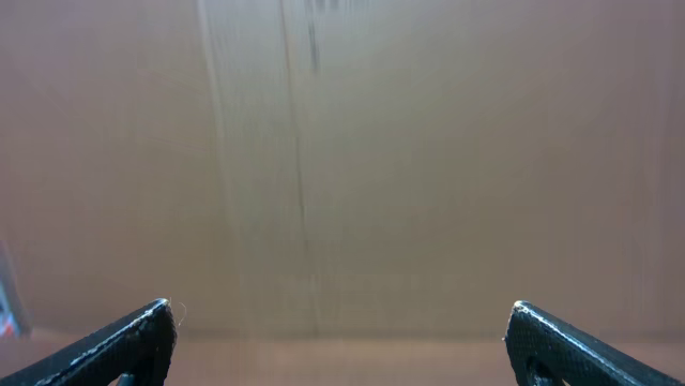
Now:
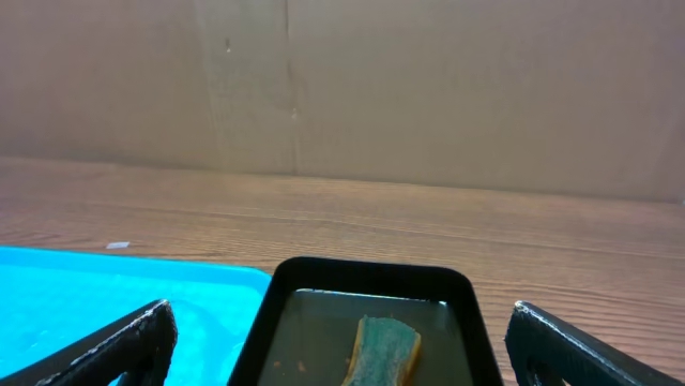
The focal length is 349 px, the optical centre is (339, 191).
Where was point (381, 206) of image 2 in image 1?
[401, 368]
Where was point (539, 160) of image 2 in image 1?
[543, 304]
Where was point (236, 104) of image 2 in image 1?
[260, 277]
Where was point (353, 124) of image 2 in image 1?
[366, 287]
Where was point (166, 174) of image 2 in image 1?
[196, 346]
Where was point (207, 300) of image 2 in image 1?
out of view
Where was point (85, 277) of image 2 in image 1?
out of view
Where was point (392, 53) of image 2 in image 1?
[391, 226]
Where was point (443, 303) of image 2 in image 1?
out of view
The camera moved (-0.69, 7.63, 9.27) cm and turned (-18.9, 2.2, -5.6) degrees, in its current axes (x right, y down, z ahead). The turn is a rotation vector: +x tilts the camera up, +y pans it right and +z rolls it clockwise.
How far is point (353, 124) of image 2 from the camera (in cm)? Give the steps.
In image 1: (366, 287)
Lens distortion: small
Corrected for the turn = (366, 287) rotated by (18.9, -2.2, 5.6) degrees = (348, 171)
Disparity in y = 171 - 124 = 47 px
Pixels from centre = 171 - 191 = -20 px
Depth = (focal length · move down - pixels from centre · move ahead) / disparity = (349 · 7.63 - (-20) · 9.27) / 47 = (2662.87 - (-185.4)) / 47 = 2848.27 / 47 = 60.6 cm
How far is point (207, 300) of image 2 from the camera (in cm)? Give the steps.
In image 1: out of view, so can't triangulate
Estimated depth ≈ 35.6 cm
